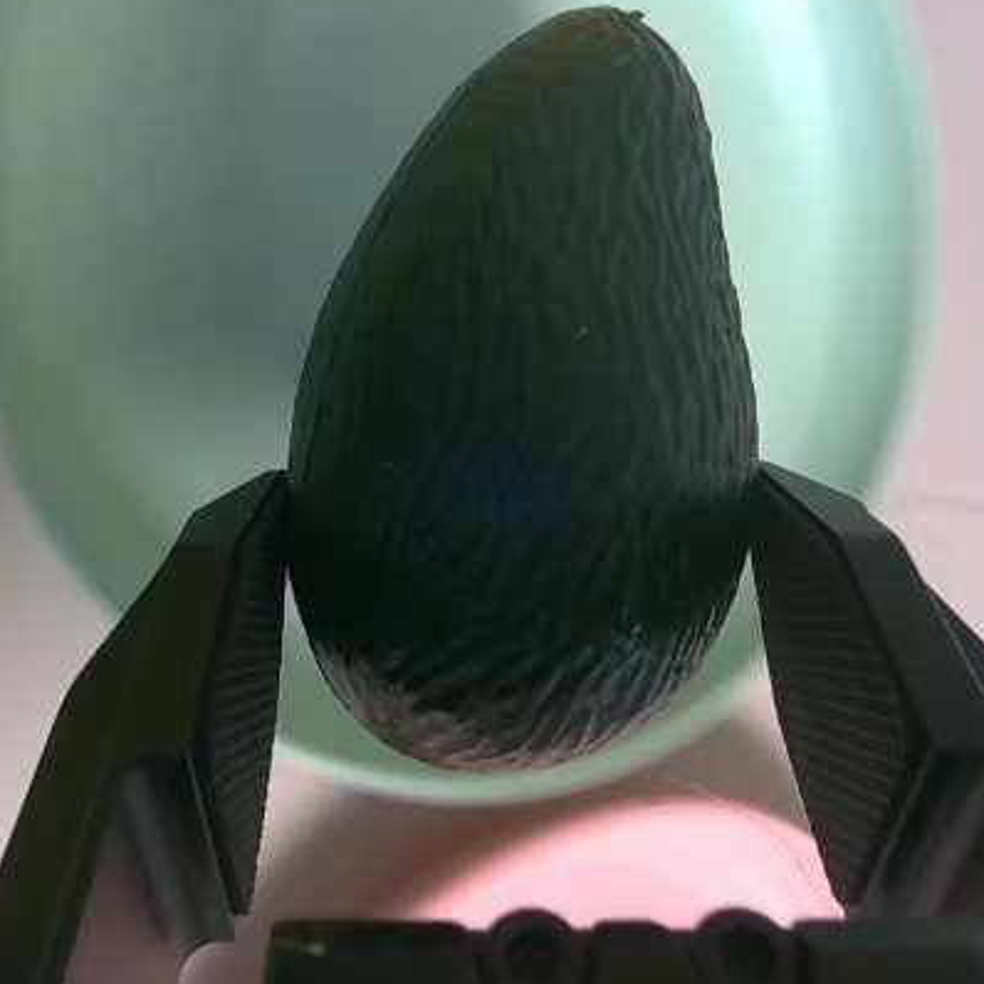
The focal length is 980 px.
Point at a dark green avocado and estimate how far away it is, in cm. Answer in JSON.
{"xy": [520, 456], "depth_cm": 9.6}
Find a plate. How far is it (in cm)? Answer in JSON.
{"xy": [201, 45], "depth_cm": 14.6}
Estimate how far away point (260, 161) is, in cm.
15.2
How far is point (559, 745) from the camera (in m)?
0.110
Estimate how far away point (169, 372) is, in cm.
15.0
